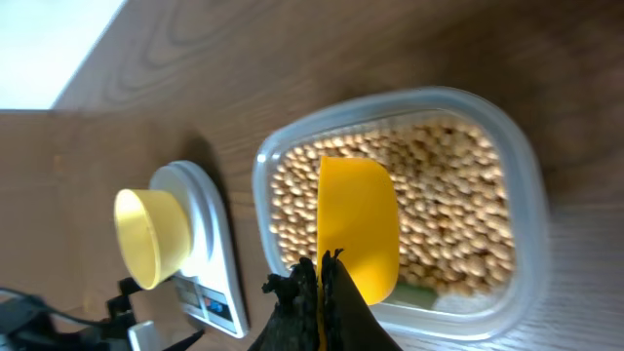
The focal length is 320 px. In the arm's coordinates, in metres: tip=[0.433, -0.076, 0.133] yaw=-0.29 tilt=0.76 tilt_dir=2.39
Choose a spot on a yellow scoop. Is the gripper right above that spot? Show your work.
Yellow scoop: pixel (367, 235)
Going straight down, the gripper lands at: (352, 265)
Error right in the image ~ 0.002 m
Error up in the image ~ 0.010 m
Image right, in the arm's axes = (cos(yaw), sin(yaw)) = (cos(-0.29), sin(-0.29)) = (0.958, -0.286)
Image up, in the arm's axes = (-sin(yaw), cos(yaw)) = (0.286, 0.958)
Move = error right * image right + error up * image up = 0.002 * (0.958, -0.286) + 0.010 * (0.286, 0.958) = (0.005, 0.009) m
Target = tip + move = (0.433, -0.076) + (0.005, 0.009) = (0.438, -0.067) m
Distance to move = sqrt(0.005**2 + 0.009**2) = 0.010 m
Lined up (within 0.02 m)? 0.010 < 0.02, so yes
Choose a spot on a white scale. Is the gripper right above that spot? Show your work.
White scale: pixel (207, 281)
Going straight down, the gripper lands at: (352, 265)
Error right in the image ~ -0.284 m
Error up in the image ~ -0.135 m
Image right, in the arm's axes = (cos(yaw), sin(yaw)) = (cos(-0.29), sin(-0.29)) = (0.958, -0.286)
Image up, in the arm's axes = (-sin(yaw), cos(yaw)) = (0.286, 0.958)
Move = error right * image right + error up * image up = -0.284 * (0.958, -0.286) + (-0.135) * (0.286, 0.958) = (-0.311, -0.048) m
Target = tip + move = (0.433, -0.076) + (-0.311, -0.048) = (0.122, -0.124) m
Distance to move = sqrt((-0.311)**2 + (-0.048)**2) = 0.315 m
Lined up (within 0.02 m)? 0.315 >= 0.02, so no
